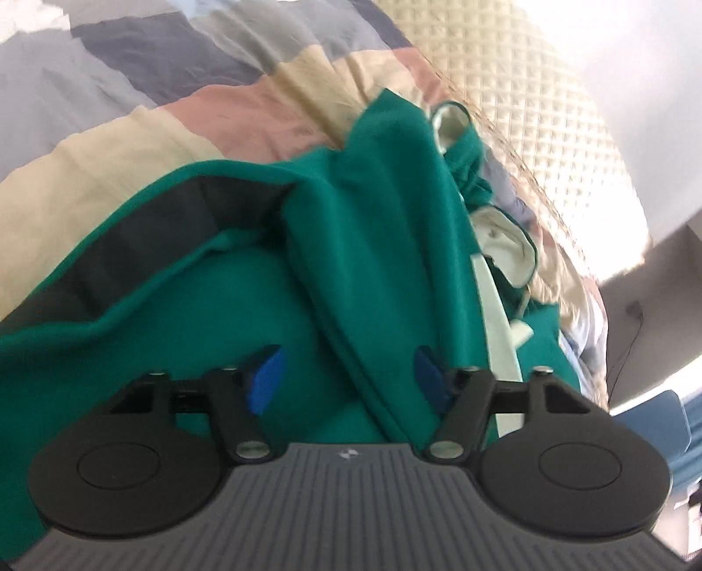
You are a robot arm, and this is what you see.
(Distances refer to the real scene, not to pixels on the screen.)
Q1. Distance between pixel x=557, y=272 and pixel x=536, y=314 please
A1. 418 millimeters.

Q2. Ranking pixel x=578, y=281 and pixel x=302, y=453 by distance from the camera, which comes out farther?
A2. Pixel x=578, y=281.

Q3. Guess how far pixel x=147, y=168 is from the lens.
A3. 174 millimeters.

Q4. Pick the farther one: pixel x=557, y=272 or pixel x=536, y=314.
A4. Pixel x=557, y=272.

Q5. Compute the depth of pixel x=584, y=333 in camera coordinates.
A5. 729 millimeters.

